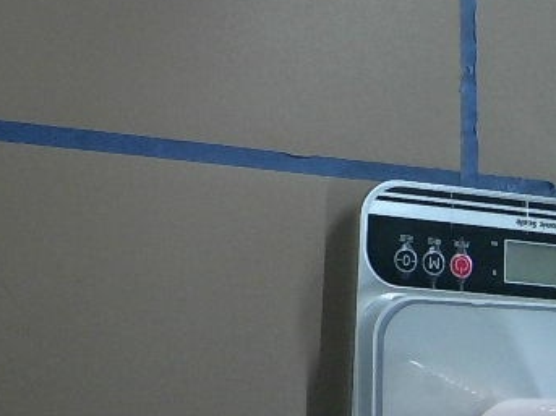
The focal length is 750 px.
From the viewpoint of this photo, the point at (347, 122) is 397 millimetres away.
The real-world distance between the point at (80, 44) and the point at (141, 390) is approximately 169 millimetres.
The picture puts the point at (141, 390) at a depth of 353 millimetres.
